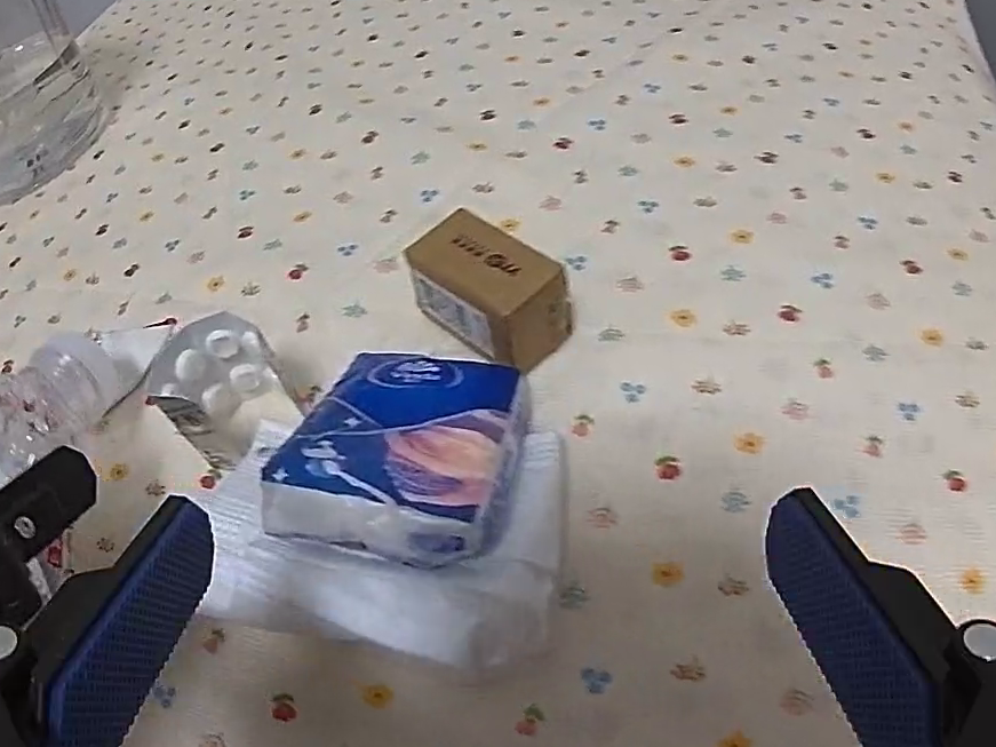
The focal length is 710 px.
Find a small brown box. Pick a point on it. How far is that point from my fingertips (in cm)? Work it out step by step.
Where the fingertips would meet: pixel (491, 489), depth ≈ 12.9 cm
Small brown box: pixel (493, 287), depth ≈ 20.4 cm
Ahead = object depth - fingertip depth = 20.4 - 12.9 = 7.5 cm
Right of the fingertips ≈ 0.1 cm
Down from the fingertips ≈ -3.9 cm
Total distance = √(ahead² + right² + down²) = √(7.5² + 0.1² + (-3.9)²) = 8.5 cm
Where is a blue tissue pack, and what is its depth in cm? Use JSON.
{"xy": [401, 457], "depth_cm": 16.3}
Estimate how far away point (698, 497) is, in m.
0.184
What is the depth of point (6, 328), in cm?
27.2
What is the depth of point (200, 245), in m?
0.288
